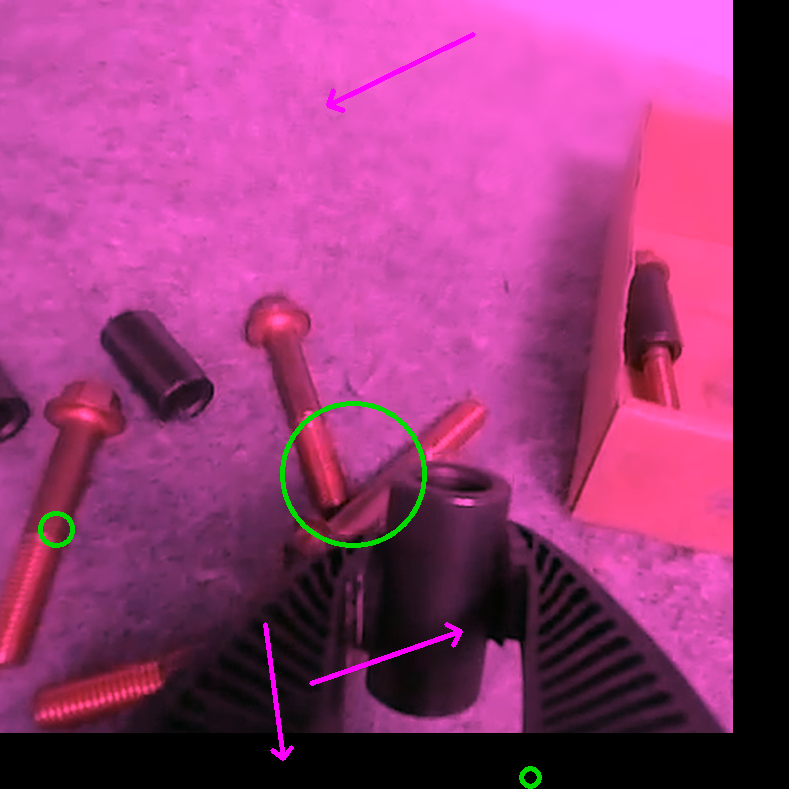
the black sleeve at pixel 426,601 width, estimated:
21 mm
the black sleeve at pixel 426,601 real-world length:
40 mm
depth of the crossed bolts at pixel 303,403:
218 mm
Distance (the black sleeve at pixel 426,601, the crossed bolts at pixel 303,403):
116 mm
